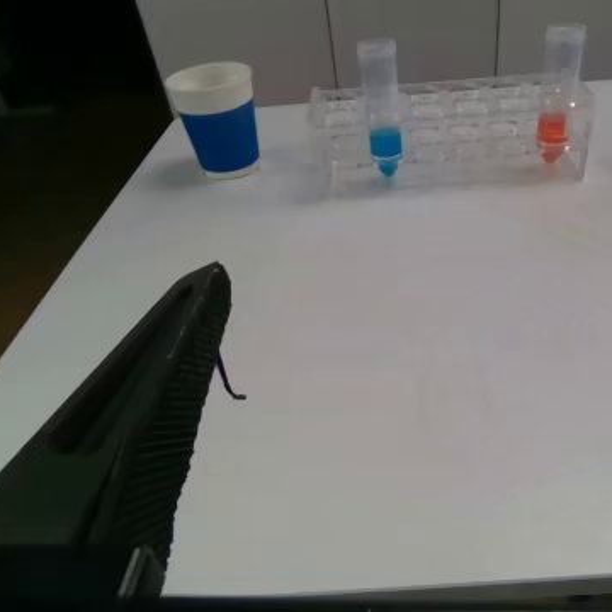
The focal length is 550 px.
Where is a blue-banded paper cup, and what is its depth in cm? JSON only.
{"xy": [211, 92], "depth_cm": 47.5}
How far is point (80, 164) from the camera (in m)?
2.44
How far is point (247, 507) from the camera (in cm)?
26.8
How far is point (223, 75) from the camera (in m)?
0.52
